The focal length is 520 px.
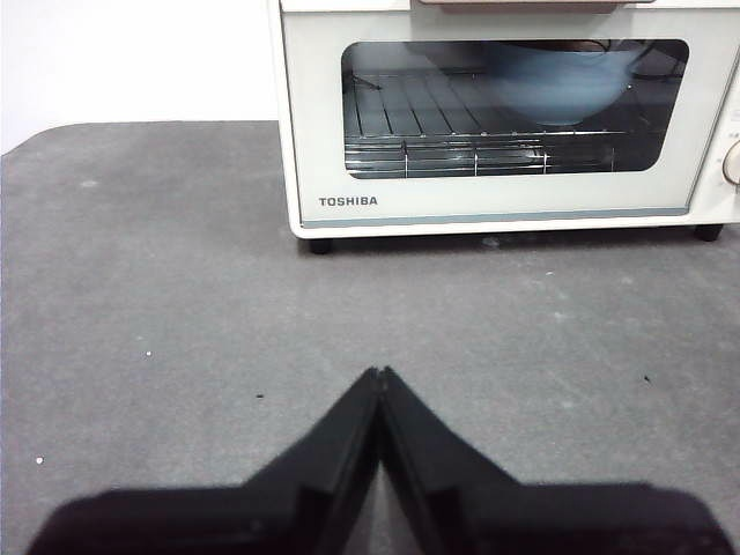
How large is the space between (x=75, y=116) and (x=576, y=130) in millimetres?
631

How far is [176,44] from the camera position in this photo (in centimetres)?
65.1

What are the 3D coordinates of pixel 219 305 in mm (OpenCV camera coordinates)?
(-108, 19, 355)

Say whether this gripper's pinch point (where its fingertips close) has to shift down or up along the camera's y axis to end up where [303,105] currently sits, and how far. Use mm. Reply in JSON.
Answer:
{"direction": "up", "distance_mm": 139}

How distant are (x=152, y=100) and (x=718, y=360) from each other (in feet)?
2.230

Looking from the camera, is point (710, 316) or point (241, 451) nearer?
point (241, 451)

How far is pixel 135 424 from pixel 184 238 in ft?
0.657

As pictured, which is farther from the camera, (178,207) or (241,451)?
(178,207)

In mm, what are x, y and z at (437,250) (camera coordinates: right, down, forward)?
(47, -22, 419)

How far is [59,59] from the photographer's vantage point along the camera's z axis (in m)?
0.649

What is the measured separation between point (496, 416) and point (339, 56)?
8.96 inches

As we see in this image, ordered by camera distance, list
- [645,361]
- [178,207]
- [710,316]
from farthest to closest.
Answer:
[178,207] → [710,316] → [645,361]

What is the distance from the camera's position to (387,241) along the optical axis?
43.2 cm

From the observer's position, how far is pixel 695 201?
1.290 ft

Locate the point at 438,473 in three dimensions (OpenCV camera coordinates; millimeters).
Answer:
(9, 30, 81)

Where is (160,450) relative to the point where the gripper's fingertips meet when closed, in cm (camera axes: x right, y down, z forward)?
(-10.7, 5.4, 13.2)

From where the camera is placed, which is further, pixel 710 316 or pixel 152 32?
pixel 152 32

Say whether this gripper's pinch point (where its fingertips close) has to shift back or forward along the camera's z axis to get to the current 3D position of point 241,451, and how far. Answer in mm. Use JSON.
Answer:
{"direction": "forward", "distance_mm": 132}

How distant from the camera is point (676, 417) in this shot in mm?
275

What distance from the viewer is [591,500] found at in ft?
0.179

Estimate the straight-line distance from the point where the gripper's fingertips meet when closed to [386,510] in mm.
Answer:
127

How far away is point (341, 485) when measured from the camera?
7.9cm

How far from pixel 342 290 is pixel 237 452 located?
14.5 centimetres

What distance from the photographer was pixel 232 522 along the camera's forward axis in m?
0.053

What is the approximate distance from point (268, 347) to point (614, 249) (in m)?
0.283

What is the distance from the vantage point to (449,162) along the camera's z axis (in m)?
0.366

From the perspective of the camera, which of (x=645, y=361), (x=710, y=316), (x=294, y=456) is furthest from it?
(x=710, y=316)
